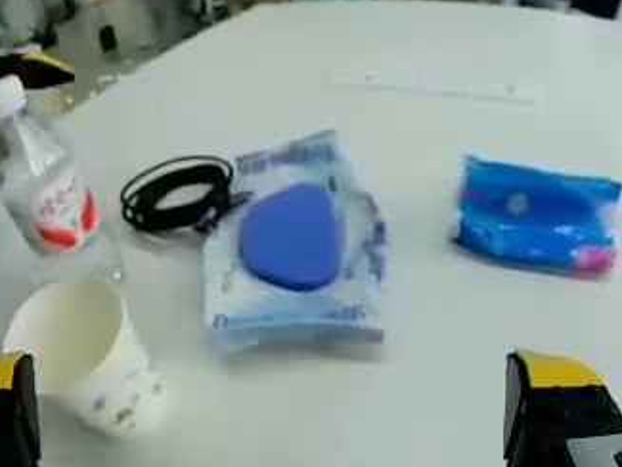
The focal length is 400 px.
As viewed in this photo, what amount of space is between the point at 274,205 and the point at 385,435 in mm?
197

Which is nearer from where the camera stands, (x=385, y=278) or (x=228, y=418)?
(x=228, y=418)

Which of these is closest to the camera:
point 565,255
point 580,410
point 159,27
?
point 580,410

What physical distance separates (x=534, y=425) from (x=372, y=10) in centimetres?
97.0

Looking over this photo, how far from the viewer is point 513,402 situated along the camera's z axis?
9.5 centimetres

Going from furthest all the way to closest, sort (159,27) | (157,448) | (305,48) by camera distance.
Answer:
(159,27)
(305,48)
(157,448)

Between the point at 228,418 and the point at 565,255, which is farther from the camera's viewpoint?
the point at 565,255

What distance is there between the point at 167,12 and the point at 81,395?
3.793 m

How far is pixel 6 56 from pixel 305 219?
0.267 m

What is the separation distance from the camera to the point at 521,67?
1.677ft

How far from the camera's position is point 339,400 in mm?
207

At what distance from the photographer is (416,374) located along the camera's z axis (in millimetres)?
213

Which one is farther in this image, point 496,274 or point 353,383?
point 496,274

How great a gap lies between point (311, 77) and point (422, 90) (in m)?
0.167

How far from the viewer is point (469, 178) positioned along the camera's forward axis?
0.271 metres

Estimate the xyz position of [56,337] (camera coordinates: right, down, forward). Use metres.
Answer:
(-0.131, 0.059, 0.179)

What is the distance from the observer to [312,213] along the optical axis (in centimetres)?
31.3

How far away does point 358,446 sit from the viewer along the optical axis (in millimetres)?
185

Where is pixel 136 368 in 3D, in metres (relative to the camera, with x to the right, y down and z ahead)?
(-0.081, 0.067, 0.174)

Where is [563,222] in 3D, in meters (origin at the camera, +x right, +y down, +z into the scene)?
(0.184, -0.002, 0.253)

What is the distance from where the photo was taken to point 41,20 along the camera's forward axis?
376.1 cm

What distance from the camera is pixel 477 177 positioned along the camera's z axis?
26.9 centimetres

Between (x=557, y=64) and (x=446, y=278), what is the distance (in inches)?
19.31
